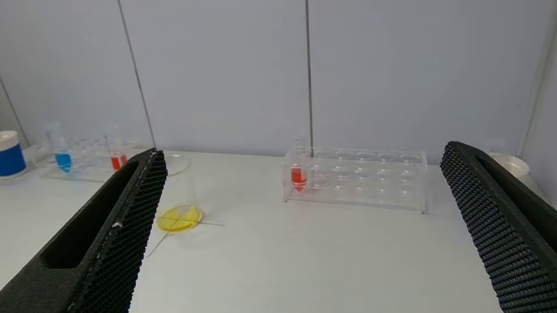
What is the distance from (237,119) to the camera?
820 millimetres

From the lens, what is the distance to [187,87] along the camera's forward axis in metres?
0.82

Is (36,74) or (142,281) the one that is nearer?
(142,281)

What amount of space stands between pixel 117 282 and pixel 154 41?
78.7 cm

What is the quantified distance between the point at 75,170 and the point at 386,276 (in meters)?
0.69

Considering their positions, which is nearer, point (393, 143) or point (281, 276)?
point (281, 276)

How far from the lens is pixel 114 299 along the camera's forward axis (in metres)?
0.08

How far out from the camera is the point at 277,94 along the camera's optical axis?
30.28 inches

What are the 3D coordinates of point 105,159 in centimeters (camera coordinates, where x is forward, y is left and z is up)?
(82.1, 38.9, -0.6)

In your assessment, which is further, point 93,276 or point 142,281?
point 142,281

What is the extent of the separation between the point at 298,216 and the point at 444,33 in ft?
1.32

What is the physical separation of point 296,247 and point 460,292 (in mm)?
219

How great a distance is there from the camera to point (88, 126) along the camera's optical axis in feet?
3.08

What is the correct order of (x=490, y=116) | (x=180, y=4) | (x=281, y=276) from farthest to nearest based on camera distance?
(x=180, y=4), (x=490, y=116), (x=281, y=276)

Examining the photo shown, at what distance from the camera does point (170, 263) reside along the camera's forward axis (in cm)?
52.3

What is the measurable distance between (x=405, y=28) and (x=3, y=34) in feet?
3.00

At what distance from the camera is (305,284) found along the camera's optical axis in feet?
1.54

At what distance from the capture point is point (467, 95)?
677mm

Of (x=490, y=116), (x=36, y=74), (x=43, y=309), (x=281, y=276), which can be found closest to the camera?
(x=43, y=309)

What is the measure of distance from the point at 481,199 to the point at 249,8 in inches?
26.89

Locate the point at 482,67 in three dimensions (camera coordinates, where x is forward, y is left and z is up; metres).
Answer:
(0.650, -0.360, 0.156)

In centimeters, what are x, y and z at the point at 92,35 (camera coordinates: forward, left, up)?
(81.9, 41.4, 26.9)

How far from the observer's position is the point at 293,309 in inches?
17.06
